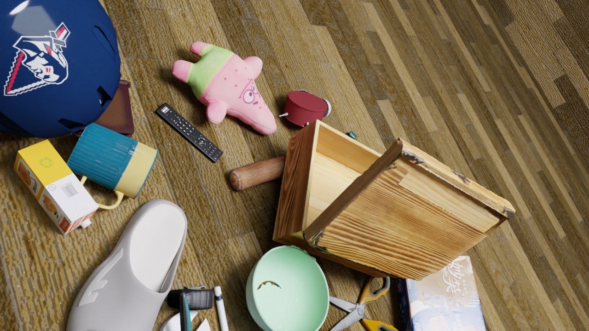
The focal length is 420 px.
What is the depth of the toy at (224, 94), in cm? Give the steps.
Endpoints: (174, 62), (276, 131)
True size ≈ 24.2 cm
Apparent size = √((276 - 174)² + (131 - 62)²) = 123 px
Distance = focal length · true size / apparent size = 420 · 24.2 / 123 = 82.6 cm
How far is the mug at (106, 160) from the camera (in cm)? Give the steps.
Endpoints: (71, 151), (143, 185)
True size ≈ 11.8 cm
Apparent size = √((143 - 71)² + (185 - 151)²) = 80 px
Distance = focal length · true size / apparent size = 420 · 11.8 / 80 = 62.0 cm
